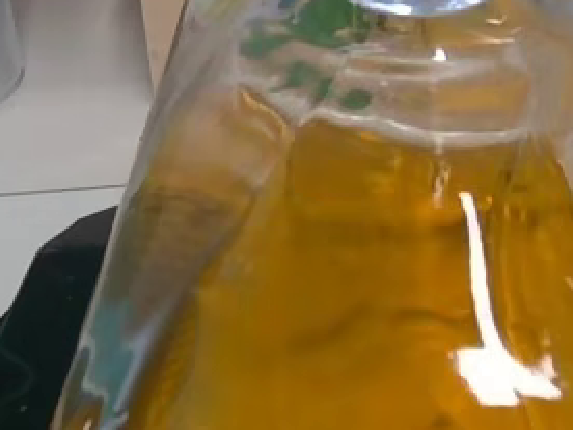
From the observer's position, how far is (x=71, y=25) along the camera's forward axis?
343 millimetres

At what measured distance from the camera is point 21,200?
25.3cm

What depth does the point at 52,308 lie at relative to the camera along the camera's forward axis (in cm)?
6.8

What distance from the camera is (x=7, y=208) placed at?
0.249m

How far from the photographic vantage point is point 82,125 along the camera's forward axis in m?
0.286

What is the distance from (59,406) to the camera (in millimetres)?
63

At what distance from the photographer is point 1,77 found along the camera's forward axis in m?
0.296
